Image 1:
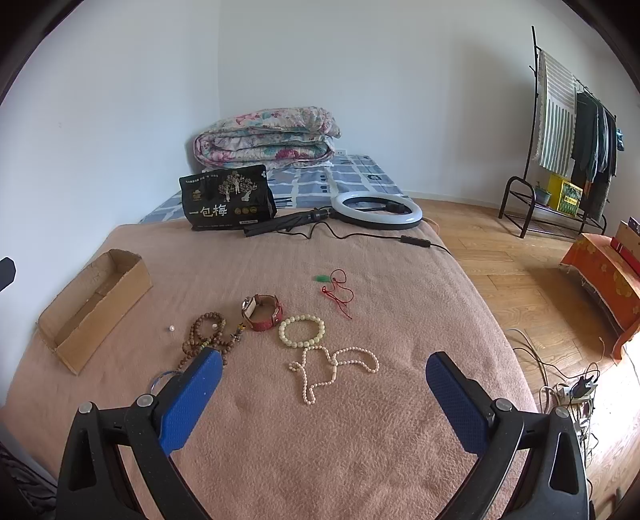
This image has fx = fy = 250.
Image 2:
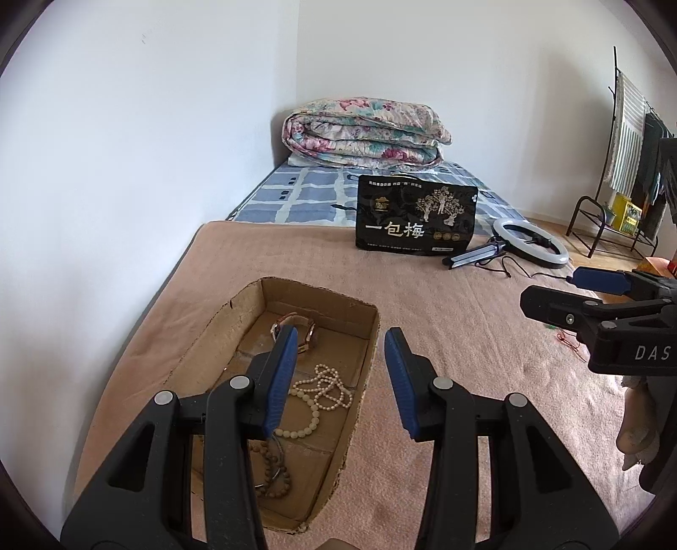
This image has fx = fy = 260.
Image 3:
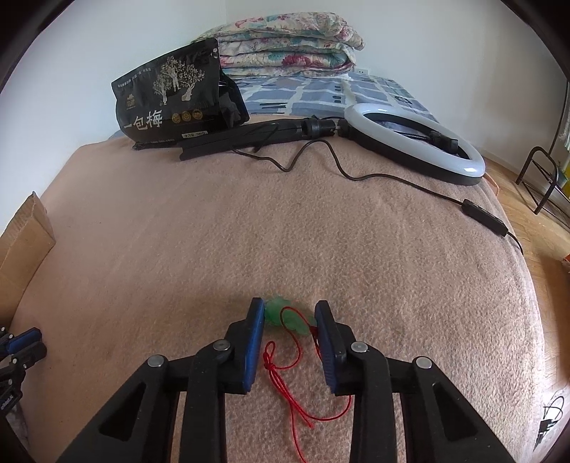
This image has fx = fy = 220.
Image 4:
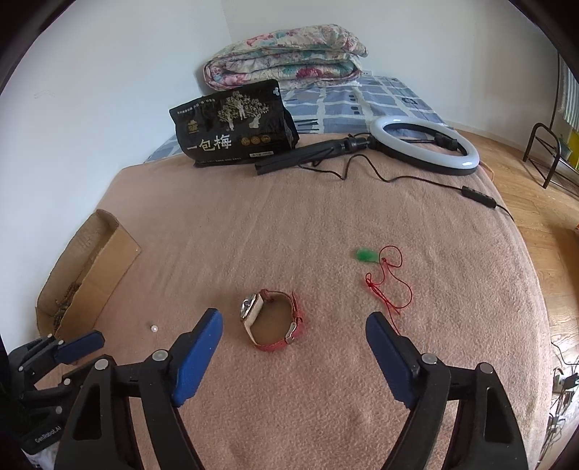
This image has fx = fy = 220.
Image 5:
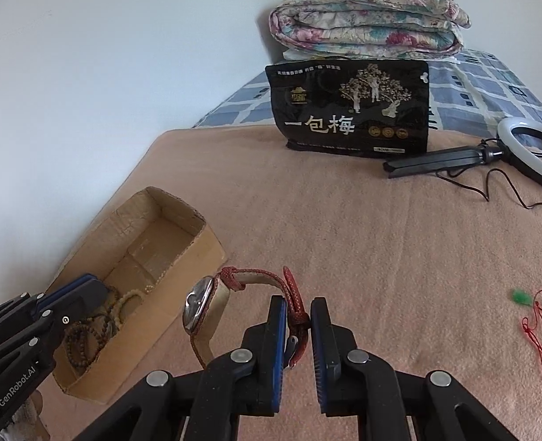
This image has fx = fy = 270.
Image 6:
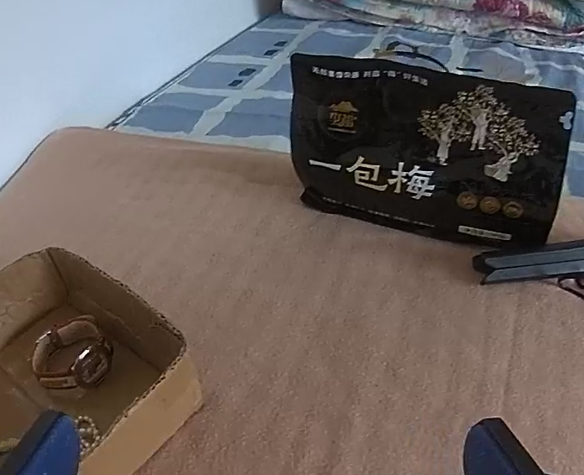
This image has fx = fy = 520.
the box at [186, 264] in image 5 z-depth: 26.6 cm
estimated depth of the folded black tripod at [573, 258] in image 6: 39.7 cm
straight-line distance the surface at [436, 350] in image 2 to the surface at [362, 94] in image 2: 148.6 cm
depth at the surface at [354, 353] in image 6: 35.9 cm
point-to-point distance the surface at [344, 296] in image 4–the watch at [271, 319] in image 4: 7.6 cm
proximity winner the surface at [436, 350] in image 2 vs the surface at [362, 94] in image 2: the surface at [436, 350] in image 2
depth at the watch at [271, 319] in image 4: 21.4 cm
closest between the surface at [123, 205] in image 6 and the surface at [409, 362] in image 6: the surface at [409, 362] in image 6
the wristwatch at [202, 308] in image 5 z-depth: 12.2 cm
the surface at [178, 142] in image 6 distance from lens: 59.6 cm
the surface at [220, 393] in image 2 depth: 7.0 cm
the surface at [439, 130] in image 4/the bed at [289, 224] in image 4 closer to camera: the bed at [289, 224] in image 4
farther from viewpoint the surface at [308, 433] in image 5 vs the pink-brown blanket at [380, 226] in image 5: the pink-brown blanket at [380, 226] in image 5
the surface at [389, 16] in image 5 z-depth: 68.8 cm
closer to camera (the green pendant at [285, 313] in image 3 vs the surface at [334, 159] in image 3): the green pendant at [285, 313] in image 3
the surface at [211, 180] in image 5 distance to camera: 44.8 cm
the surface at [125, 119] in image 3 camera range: 25.7 cm
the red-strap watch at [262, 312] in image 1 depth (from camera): 36.1 cm
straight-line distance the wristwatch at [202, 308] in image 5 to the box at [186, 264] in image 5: 15.4 cm
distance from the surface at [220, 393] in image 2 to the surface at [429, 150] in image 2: 121.9 cm
